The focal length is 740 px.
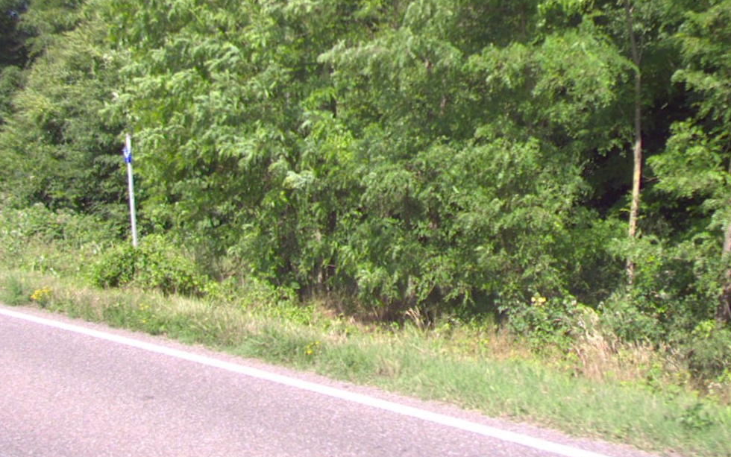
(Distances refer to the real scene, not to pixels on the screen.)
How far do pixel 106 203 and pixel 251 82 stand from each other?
18.5 m

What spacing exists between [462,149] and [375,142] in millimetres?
2290

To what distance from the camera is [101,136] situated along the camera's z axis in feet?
81.2

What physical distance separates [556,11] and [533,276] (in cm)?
327

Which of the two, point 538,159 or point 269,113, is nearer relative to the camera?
point 538,159

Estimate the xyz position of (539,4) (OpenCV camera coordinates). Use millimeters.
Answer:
(2149, -2688, 8988)

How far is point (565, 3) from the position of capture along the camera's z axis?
868 centimetres

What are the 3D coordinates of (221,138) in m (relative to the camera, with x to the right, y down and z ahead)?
(-2.04, -1.26, 10.52)

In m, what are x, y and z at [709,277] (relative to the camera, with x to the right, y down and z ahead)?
(4.25, 0.58, 9.29)

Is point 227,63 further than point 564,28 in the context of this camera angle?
Yes

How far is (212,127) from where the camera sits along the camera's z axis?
1056 cm

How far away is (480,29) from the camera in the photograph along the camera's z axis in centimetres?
1017

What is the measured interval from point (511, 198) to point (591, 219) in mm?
1048

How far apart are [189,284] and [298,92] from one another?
3295mm

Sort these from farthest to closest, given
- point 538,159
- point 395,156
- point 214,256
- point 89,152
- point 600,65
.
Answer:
point 89,152 > point 214,256 > point 395,156 > point 538,159 > point 600,65

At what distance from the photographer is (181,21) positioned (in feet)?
36.5

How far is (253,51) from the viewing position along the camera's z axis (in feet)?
38.0

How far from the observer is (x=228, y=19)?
12291 millimetres

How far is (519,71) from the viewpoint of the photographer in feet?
31.3

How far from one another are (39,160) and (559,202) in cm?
2609

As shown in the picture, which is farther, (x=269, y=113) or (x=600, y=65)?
(x=269, y=113)

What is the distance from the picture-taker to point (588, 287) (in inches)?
420

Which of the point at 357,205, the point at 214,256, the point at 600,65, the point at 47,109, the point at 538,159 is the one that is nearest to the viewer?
the point at 600,65
